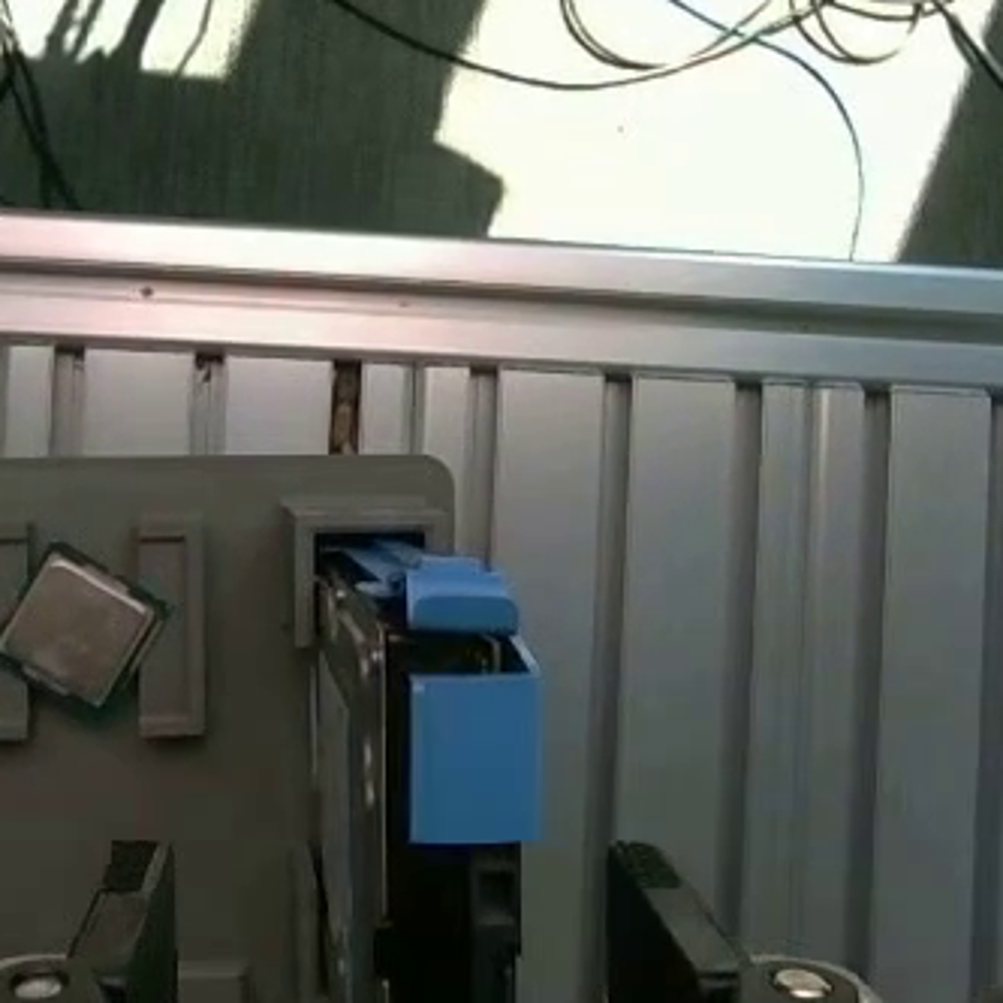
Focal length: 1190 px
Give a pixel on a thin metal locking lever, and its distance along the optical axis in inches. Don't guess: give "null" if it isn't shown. null
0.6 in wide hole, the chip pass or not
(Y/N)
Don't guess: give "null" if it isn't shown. N
